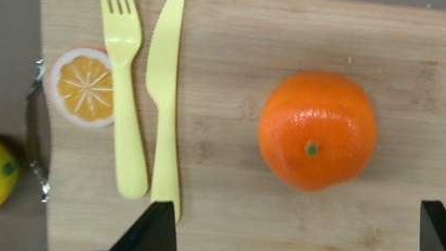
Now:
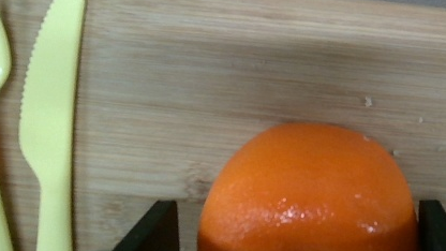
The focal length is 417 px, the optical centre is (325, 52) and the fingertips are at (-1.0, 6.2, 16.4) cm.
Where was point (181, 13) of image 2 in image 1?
[240, 8]
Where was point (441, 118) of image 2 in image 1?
[392, 70]
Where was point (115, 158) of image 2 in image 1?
[200, 94]
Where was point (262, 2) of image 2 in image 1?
[287, 2]
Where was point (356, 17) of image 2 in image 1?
[342, 11]
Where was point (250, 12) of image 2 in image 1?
[280, 8]
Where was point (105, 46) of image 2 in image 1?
[195, 28]
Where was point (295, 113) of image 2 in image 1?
[306, 66]
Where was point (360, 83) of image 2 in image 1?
[345, 49]
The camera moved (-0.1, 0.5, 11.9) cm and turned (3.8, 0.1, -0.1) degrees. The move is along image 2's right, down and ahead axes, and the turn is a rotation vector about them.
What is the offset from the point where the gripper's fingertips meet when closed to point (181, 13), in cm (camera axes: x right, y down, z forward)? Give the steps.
Same point in image 1: (240, 8)
Lens distortion: small
Corrected for the turn = (240, 8) rotated by (-3.8, -0.1, 0.1) degrees = (240, 36)
Parallax in x = 240 - 181 = 59 px
Pixels from centre = 240 - 325 = -85 px
Depth = (focal length × move right - pixels from centre × move ahead) / parallax = (417 × (-0.1) - (-85) × 11.9) / 59 = (-41.7 - (-1011.5)) / 59 = 969.8 / 59 = 16.4 cm
Right of the camera = (x - centre x) × depth / focal length = (181 - 325) × 16.4 / 417 = -5.7 cm
Down from the camera = (y - centre y) × depth / focal length = (13 - 52) × 16.4 / 417 = -1.5 cm
Offset = (right, down, depth) - fingertips = (-5.7, -1.5, 16.4) - (-1.0, 6.2, 16.4) = (-4.7, -7.7, 0.0) cm
Would the fingertips close on that exact spot? no
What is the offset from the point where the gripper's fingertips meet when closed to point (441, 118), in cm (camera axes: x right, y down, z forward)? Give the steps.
Same point in image 1: (392, 70)
Lens distortion: small
Corrected for the turn = (392, 70) rotated by (-3.8, -0.1, 0.1) degrees = (392, 98)
Parallax in x = 392 - 441 = -49 px
Pixels from centre = 392 - 325 = 67 px
Depth = (focal length × move right - pixels from centre × move ahead) / parallax = (417 × (-0.1) - 67 × 11.9) / (-49) = (-41.7 - 797.3) / (-49) = -839 / (-49) = 17.1 cm
Right of the camera = (x - centre x) × depth / focal length = (441 - 325) × 17.1 / 417 = 4.8 cm
Down from the camera = (y - centre y) × depth / focal length = (118 - 52) × 17.1 / 417 = 2.7 cm
Offset = (right, down, depth) - fingertips = (4.8, 2.7, 17.1) - (-1.0, 6.2, 16.4) = (5.8, -3.5, 0.7) cm
Would the fingertips close on that exact spot? no
